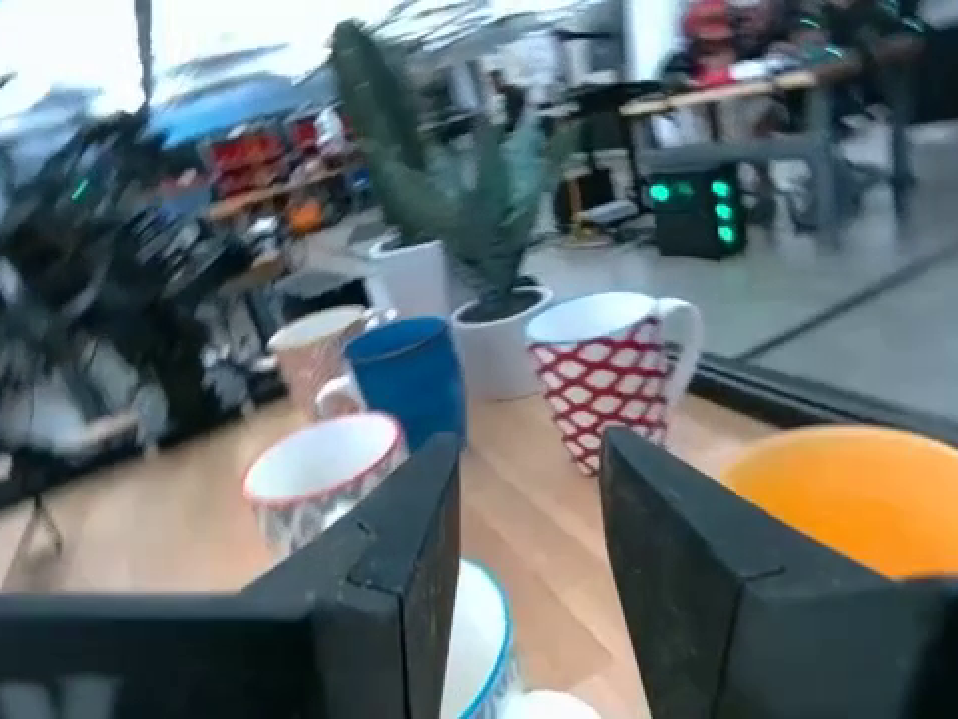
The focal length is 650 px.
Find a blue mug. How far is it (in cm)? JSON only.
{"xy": [400, 382], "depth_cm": 46.8}
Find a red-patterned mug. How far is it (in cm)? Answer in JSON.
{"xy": [605, 336], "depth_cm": 37.2}
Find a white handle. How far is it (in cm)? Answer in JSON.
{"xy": [679, 316], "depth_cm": 41.5}
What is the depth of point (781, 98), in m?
3.248
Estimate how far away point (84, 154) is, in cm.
58.8
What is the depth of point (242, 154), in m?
4.112
